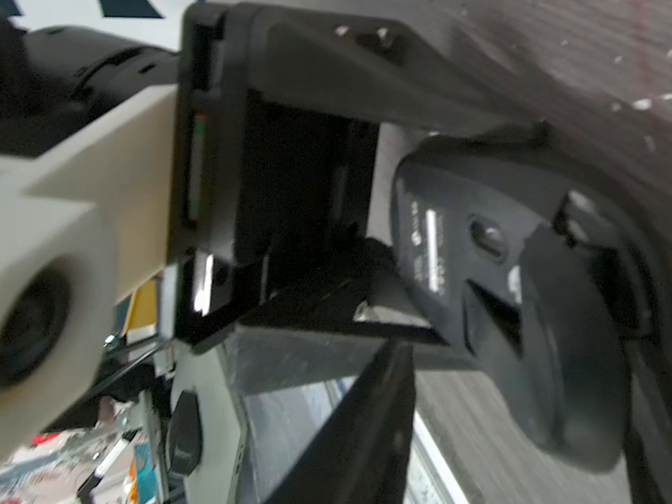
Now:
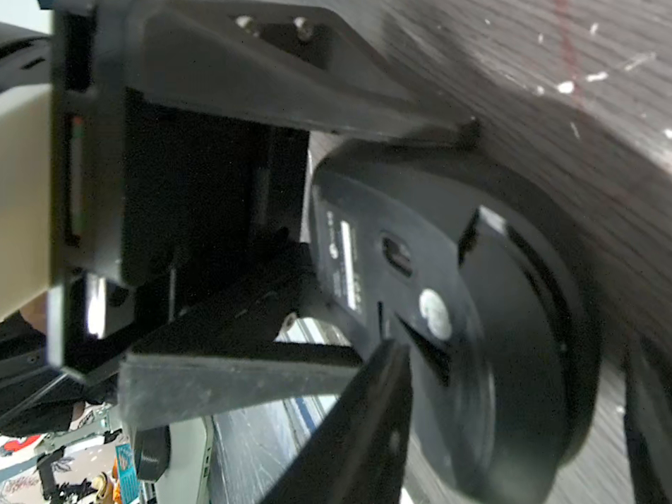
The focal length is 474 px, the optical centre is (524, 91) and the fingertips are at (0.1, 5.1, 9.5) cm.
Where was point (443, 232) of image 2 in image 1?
[537, 213]
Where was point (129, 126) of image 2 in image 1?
[247, 121]
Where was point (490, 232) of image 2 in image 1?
[579, 214]
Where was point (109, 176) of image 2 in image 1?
[227, 165]
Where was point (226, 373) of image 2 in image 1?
[321, 346]
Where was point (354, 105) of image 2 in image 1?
[443, 105]
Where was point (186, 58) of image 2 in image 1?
[301, 62]
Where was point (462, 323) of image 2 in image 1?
[551, 297]
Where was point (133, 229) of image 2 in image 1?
[244, 213]
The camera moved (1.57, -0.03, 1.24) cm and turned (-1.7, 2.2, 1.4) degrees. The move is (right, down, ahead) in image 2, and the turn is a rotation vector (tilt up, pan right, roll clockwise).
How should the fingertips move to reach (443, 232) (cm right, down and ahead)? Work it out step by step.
In image 1: (537, 213)
Lens distortion: small
Without the rotation = (537, 213) rotated by (1.7, -2.2, -1.4) degrees = (522, 198)
Parallax in x = 522 − 443 = 79 px
Pixels from centre = 522 − 524 = -2 px
Depth = (focal length × move right − pixels from centre × move ahead) ÷ parallax = (474 × 1.57 − (-2) × 1.24) ÷ 79 = (744.18 − (-2.48)) ÷ 79 = 746.66 ÷ 79 = 9.5 cm
Right of the camera ≈ -1.6 cm
Down from the camera ≈ 2.6 cm
From the fingertips = (right, down, depth) − fingertips = (-1.6, 2.6, 9.5) − (0.1, 5.1, 9.5) = (-1.7, -2.5, 0.0) cm
Between the fingers? no
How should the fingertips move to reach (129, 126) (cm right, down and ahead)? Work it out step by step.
In image 1: (247, 121)
Lens distortion: small
Without the rotation = (247, 121) rotated by (1.7, -2.2, -1.4) degrees = (223, 115)
Parallax in x = 223 − 129 = 94 px
Pixels from centre = 223 − 524 = -301 px
Depth = (focal length × move right − pixels from centre × move ahead) ÷ parallax = (474 × 1.57 − (-301) × 1.24) ÷ 94 = (744.18 − (-373.24)) ÷ 94 = 1117.42 ÷ 94 = 11.9 cm
Right of the camera = (x − centre x) × depth ÷ focal length = (129 − 524) × 11.9 ÷ 474 = -9.9 cm
Down from the camera = (y − centre y) × depth ÷ focal length = (126 − 91) × 11.9 ÷ 474 = 0.9 cm
From the fingertips = (right, down, depth) − fingertips = (-9.9, 0.9, 11.9) − (0.1, 5.1, 9.5) = (-10.0, -4.2, 2.4) cm
Between the fingers? no
